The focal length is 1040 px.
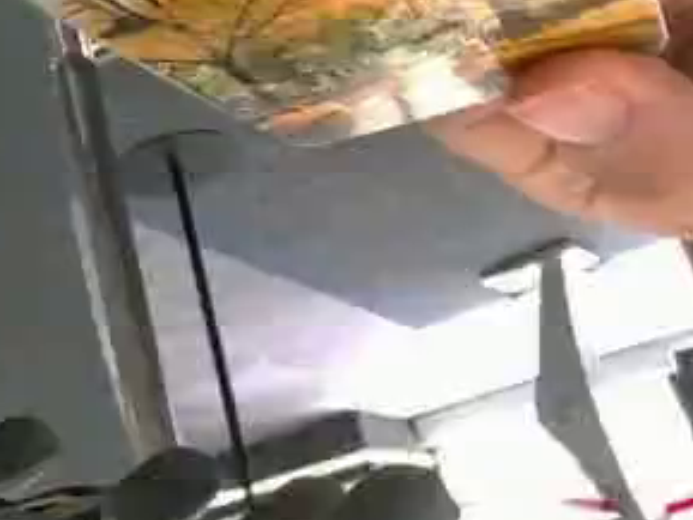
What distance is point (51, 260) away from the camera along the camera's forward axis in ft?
3.634

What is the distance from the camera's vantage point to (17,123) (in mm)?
1144

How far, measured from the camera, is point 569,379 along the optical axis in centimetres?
354.1

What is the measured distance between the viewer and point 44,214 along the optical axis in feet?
3.691

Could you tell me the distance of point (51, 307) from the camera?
107.8cm

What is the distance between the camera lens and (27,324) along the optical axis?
3.402ft
